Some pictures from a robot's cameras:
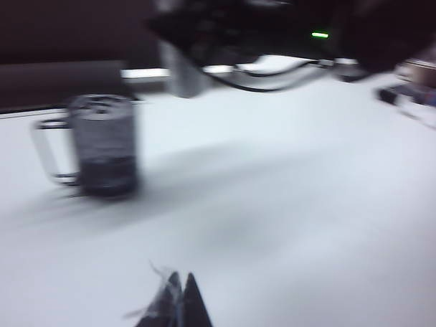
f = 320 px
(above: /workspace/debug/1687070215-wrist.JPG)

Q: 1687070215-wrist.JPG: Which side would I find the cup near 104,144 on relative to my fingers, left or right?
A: Left
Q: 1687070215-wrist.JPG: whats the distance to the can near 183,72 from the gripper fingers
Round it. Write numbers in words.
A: Thirty-four centimetres
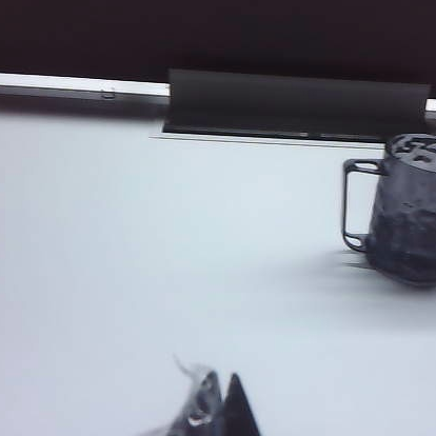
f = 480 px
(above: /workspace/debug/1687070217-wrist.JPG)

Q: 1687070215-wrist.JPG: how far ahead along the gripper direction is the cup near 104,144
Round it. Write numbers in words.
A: Twenty-four centimetres
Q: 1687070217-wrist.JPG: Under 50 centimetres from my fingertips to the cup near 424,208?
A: Yep
